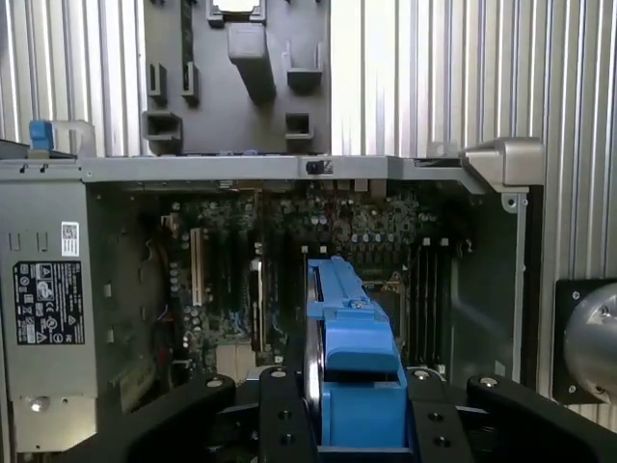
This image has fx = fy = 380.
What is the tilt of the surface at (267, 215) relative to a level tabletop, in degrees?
3

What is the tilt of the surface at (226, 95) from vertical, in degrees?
88

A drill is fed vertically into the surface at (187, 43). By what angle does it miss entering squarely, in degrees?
72

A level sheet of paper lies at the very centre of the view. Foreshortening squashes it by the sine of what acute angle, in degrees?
86

